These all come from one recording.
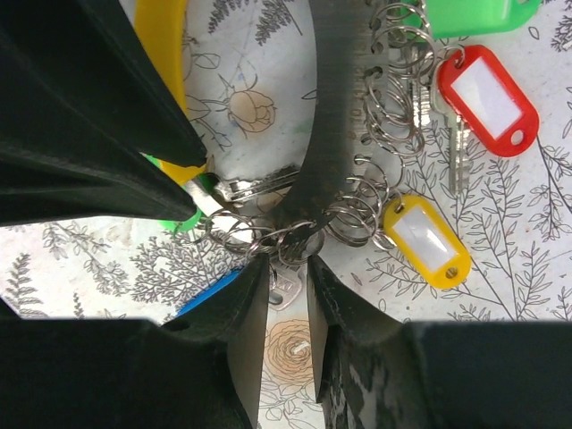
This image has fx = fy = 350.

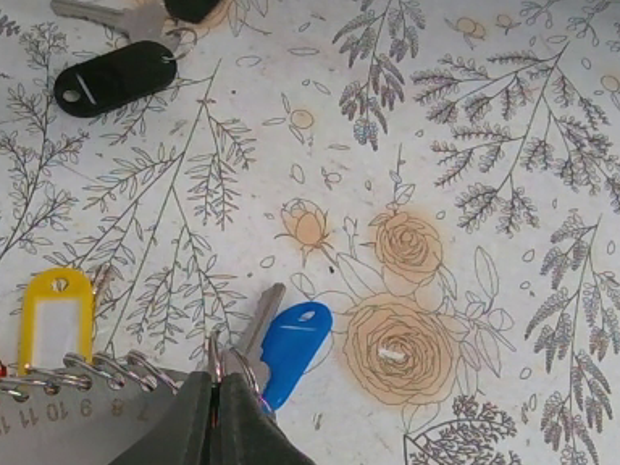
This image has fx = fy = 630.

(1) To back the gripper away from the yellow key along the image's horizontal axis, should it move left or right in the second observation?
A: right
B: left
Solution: A
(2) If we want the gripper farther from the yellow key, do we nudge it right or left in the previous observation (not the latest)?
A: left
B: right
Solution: A
